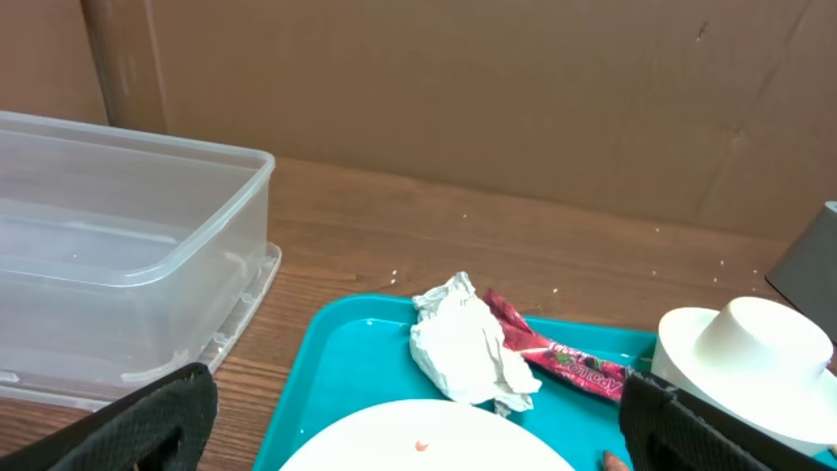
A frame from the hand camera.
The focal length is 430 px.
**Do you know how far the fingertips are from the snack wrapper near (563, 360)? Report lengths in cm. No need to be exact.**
~24 cm

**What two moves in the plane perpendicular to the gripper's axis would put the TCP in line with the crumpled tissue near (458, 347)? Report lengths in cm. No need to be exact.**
Right: 3 cm, then down: 13 cm

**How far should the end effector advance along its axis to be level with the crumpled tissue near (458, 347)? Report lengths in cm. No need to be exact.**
~16 cm

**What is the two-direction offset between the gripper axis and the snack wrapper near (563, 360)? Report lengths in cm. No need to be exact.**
Right: 10 cm, then down: 14 cm

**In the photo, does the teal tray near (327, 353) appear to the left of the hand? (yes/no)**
Yes

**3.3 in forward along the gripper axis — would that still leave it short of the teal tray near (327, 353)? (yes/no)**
Yes

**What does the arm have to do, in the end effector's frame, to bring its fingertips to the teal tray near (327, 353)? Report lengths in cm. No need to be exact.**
Left: 7 cm, then down: 14 cm, then forward: 17 cm

